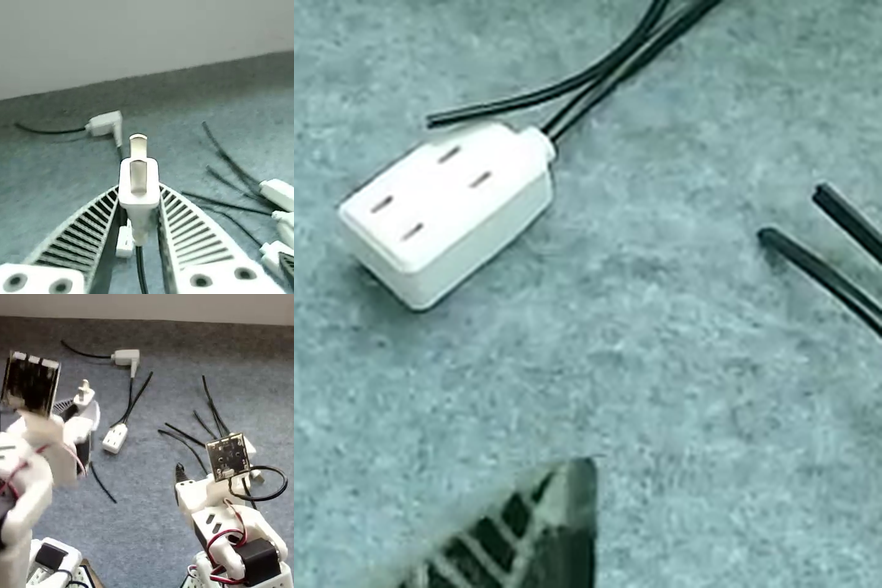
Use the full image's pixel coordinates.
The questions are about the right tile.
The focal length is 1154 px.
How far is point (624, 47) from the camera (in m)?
0.332
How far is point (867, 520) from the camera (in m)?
0.263
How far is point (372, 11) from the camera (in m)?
0.349
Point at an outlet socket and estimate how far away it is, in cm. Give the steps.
Location: (446, 211)
Endpoints: (368, 270), (539, 130)
Apparent size = sqrt((539 - 368)^2 + (270 - 130)^2) = 221 px
Physical size ≈ 5.6 cm
Distance from the camera = focal length * physical size / apparent size = 1154 * 5.6 / 221 = 29.2 cm
